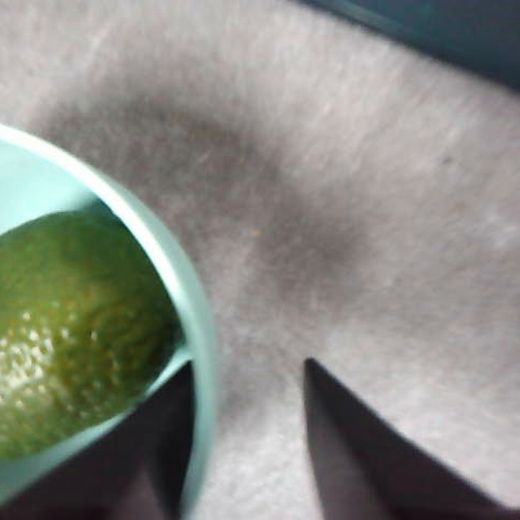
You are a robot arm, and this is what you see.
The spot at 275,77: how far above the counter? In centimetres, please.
0.0 cm
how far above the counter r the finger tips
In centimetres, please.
2.7 cm
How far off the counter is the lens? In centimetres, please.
14.4 cm
